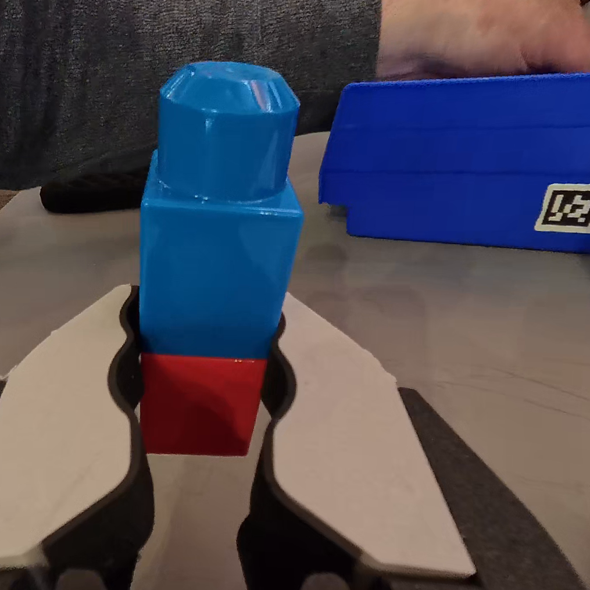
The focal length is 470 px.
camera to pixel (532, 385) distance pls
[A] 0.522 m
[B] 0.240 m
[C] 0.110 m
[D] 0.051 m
B
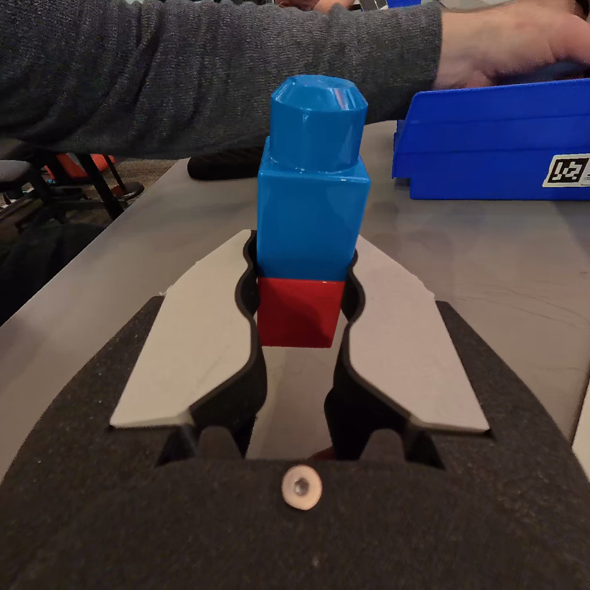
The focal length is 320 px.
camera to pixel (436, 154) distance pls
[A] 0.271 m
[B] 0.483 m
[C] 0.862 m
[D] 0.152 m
A
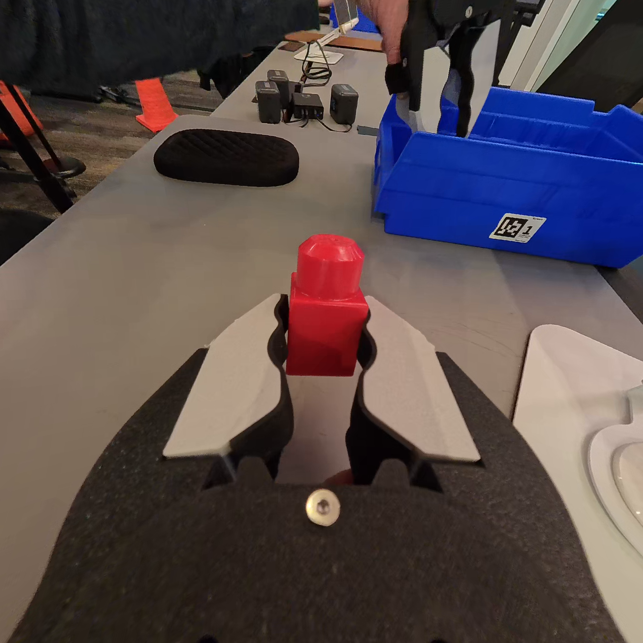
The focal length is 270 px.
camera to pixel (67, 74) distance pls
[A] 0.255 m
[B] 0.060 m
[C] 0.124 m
A
